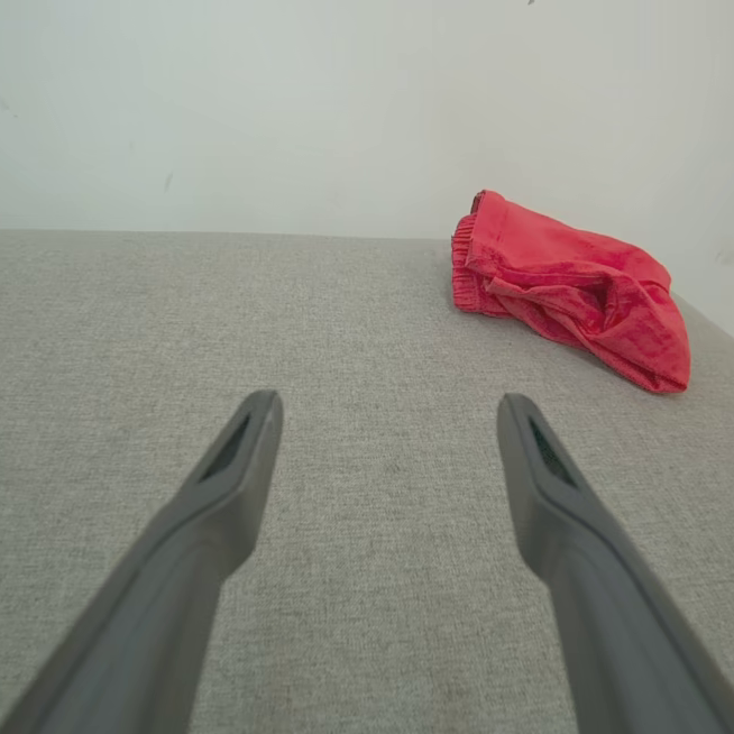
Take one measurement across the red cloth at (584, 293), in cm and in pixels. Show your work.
Actual span ≈ 15.1 cm
Edges: (453, 237), (687, 338)
Apparent span = sqrt((687 - 453)^2 + (338 - 237)^2) = 255 px
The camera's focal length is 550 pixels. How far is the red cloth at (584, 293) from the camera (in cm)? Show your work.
Distance from the camera = focal length * actual span / apparent span = 550 * 15.1 / 255 = 32.6 cm
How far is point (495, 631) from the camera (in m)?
0.184
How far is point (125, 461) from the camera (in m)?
0.218
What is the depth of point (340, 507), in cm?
21.4
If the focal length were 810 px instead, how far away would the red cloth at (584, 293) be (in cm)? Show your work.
Distance from the camera = focal length * actual span / apparent span = 810 * 15.1 / 255 = 48.0 cm
